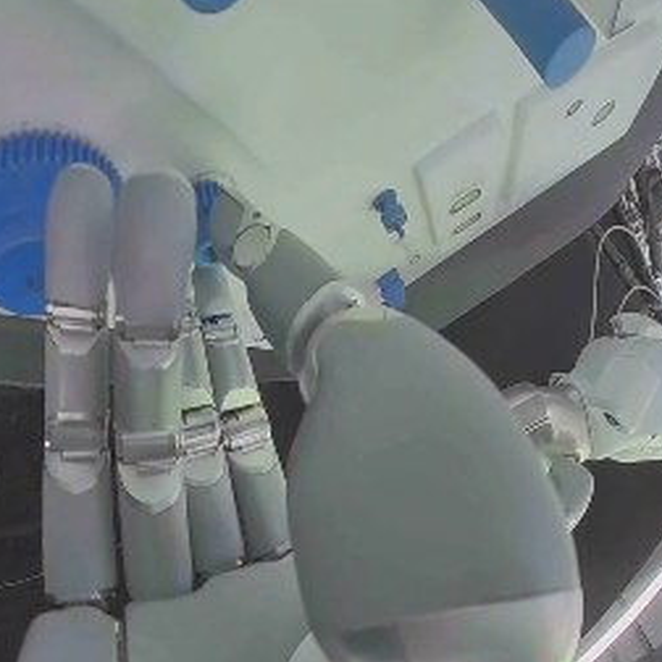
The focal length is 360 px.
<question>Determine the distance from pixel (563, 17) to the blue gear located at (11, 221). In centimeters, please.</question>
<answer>13.9 cm</answer>
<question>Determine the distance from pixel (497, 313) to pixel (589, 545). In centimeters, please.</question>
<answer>85.7 cm</answer>
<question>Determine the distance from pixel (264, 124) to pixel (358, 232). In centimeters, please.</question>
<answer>11.6 cm</answer>
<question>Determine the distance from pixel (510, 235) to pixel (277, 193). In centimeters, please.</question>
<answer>32.3 cm</answer>
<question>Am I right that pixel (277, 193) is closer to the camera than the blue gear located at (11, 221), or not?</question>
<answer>No</answer>
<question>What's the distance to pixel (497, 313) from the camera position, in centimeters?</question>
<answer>74.2 cm</answer>
